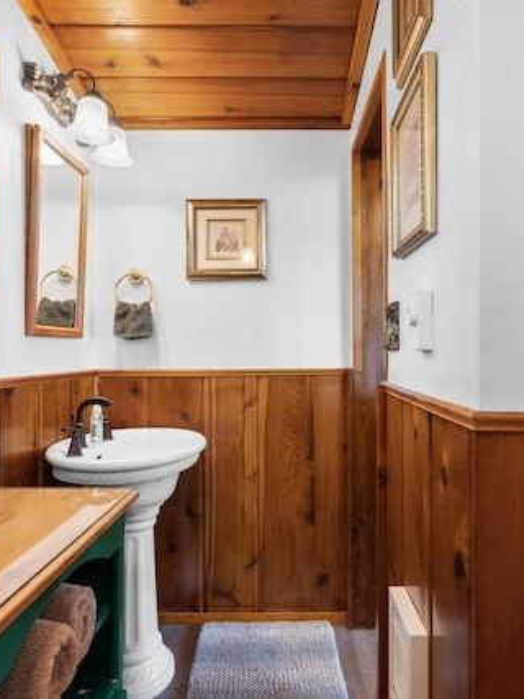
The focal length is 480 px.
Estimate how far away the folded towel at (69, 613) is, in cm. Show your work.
Endpoints: (80, 585), (81, 658)
Actual size ≈ 15.3 cm
Size in the image = √((81 − 80)² + (658 − 585)²) = 73 px
Depth = focal length × actual size / size in the image = 480 × 15.3 / 73 = 100.6 cm
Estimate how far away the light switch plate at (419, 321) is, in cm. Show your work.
Endpoints: (420, 290), (421, 352)
Actual size ≈ 13.5 cm
Size in the image = √((421 − 420)² + (352 − 290)²) = 62 px
Depth = focal length × actual size / size in the image = 480 × 13.5 / 62 = 104.5 cm
